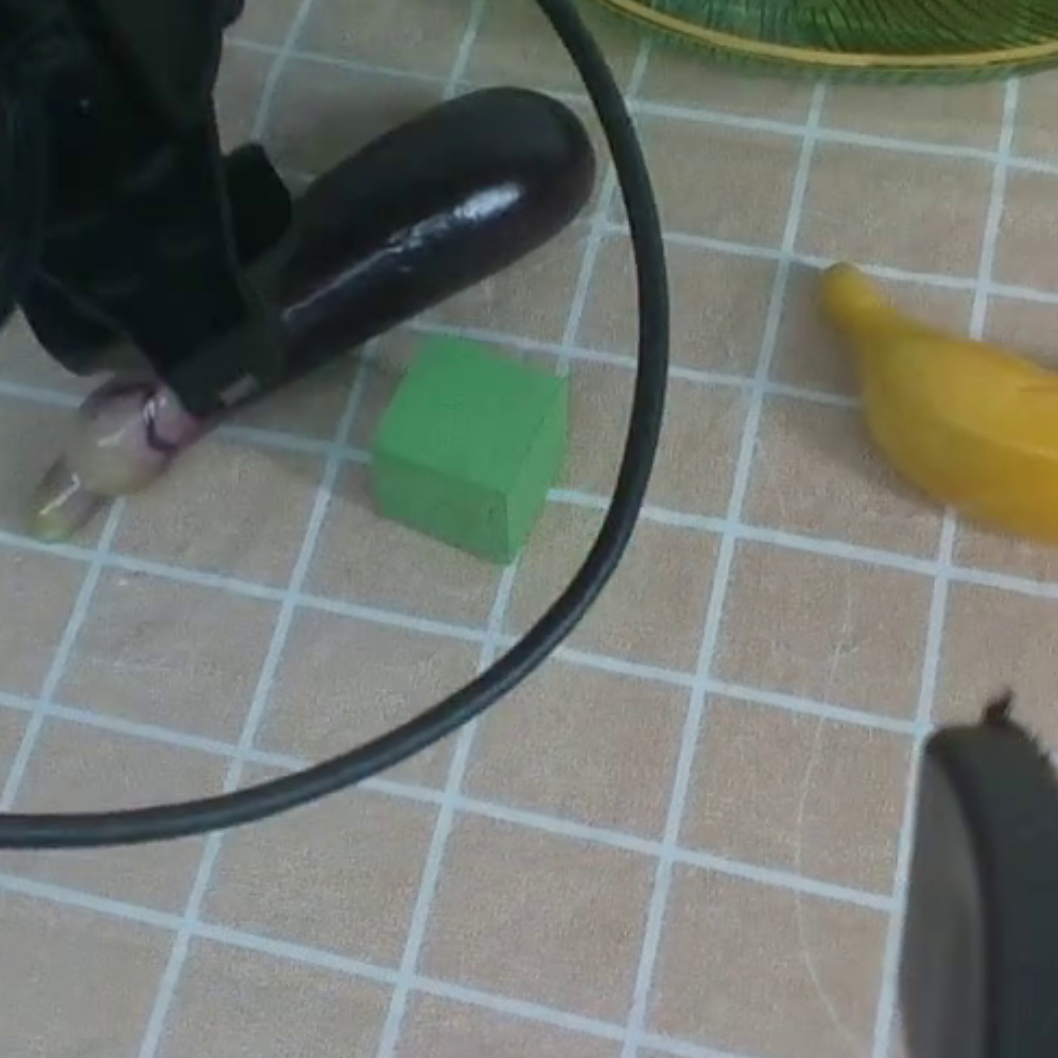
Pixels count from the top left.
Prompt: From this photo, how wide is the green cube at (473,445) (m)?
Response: About 0.045 m, judging by the image.

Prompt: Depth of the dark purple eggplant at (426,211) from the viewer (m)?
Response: 0.473 m from the camera.

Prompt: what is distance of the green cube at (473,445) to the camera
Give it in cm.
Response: Looks like 43.6 cm.

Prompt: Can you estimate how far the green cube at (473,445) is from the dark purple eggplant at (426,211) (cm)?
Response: Looks like 6.7 cm.

